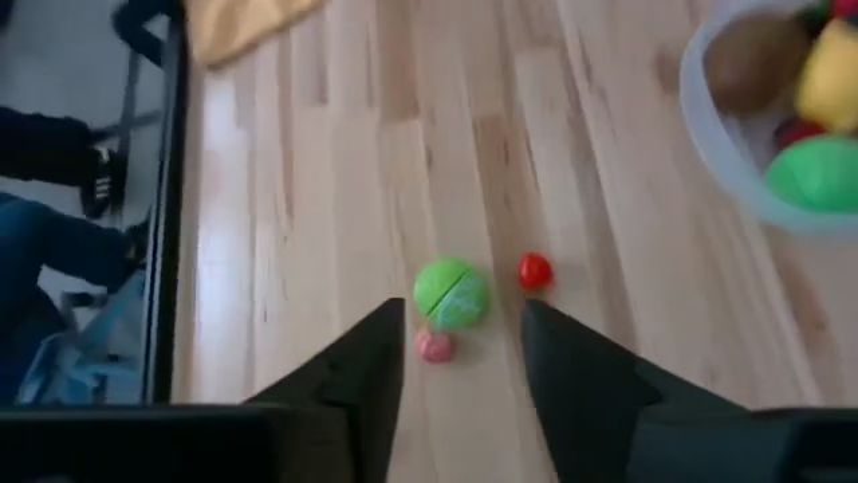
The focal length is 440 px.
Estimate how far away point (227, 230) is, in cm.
41.6
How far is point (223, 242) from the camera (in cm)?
41.4
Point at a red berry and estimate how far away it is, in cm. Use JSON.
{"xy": [535, 270], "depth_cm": 29.4}
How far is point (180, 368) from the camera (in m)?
0.395
